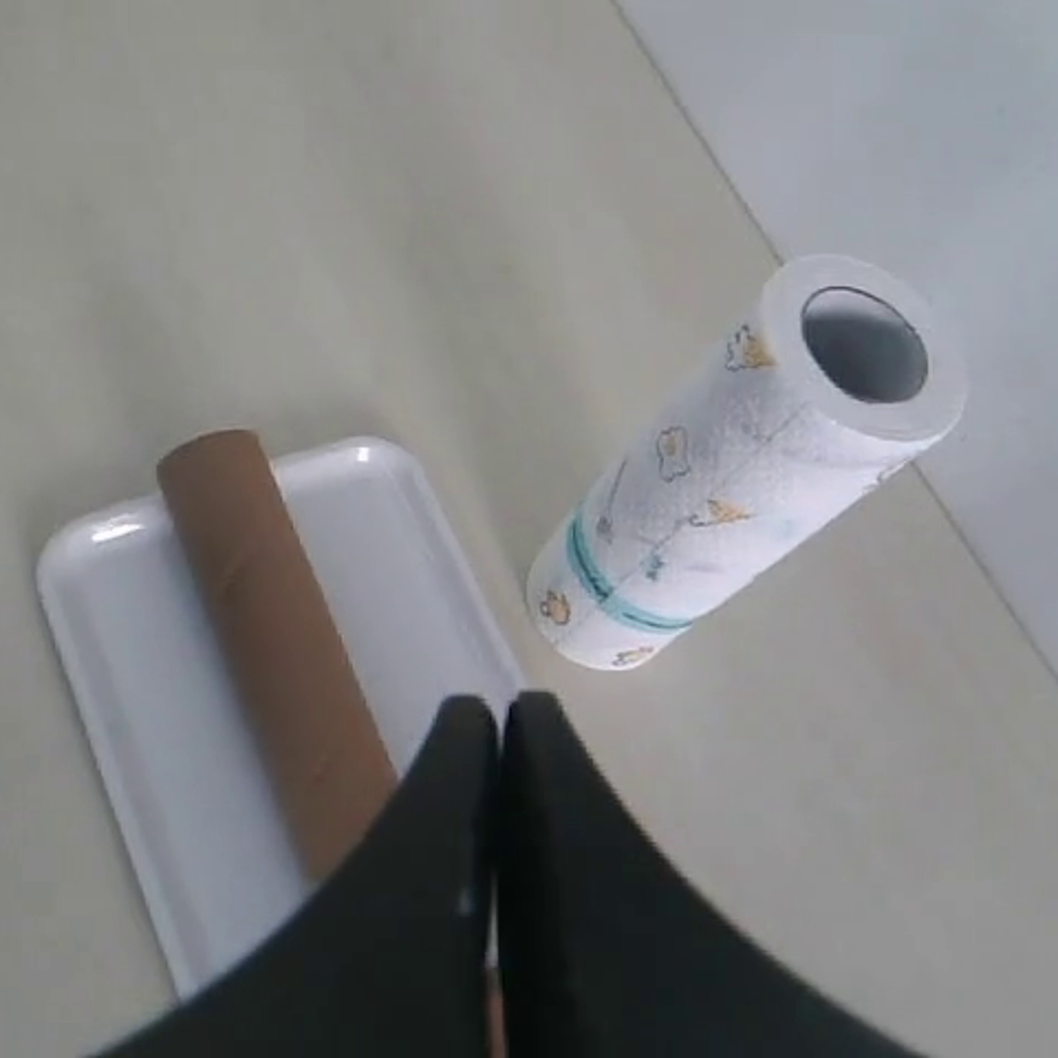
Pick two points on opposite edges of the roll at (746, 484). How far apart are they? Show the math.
Physical span ≈ 7.8 cm
Endpoints: (676, 392), (795, 548)
Span in pixels = sqrt((795 - 676)^2 + (548 - 392)^2) = 196 px
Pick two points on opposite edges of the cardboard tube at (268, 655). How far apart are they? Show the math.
Physical span ≈ 4.9 cm
Endpoints: (230, 671), (337, 628)
Span in pixels = sqrt((337 - 230)^2 + (671 - 628)^2) = 115 px
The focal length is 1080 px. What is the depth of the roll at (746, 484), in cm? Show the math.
Distance = focal length * physical span / span in pixels = 1080 * 7.8 / 196 = 43.0 cm
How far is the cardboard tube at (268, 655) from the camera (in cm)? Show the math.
Distance = focal length * physical span / span in pixels = 1080 * 4.9 / 115 = 46.0 cm
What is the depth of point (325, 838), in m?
0.449
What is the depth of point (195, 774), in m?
0.483
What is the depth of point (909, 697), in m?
0.611
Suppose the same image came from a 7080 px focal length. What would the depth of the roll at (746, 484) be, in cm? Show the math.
Distance = focal length * physical span / span in pixels = 7080 * 7.8 / 196 = 281.8 cm
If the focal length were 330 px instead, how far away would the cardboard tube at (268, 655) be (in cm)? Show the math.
Distance = focal length * physical span / span in pixels = 330 * 4.9 / 115 = 14.1 cm
